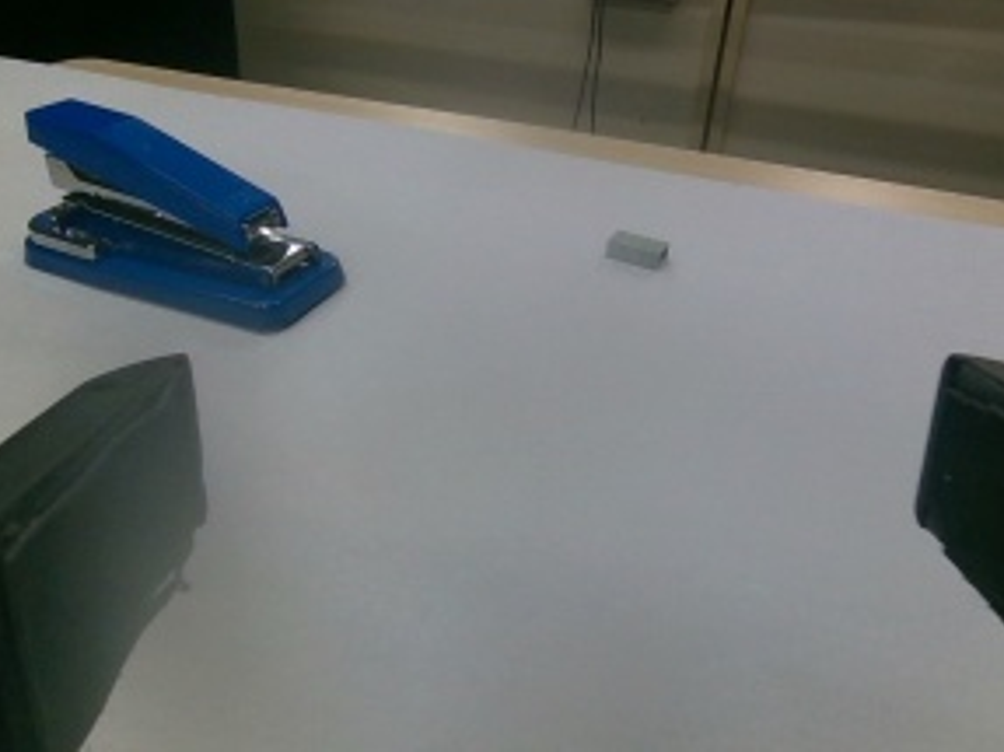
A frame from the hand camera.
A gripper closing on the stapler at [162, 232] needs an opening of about 2.3 inches.
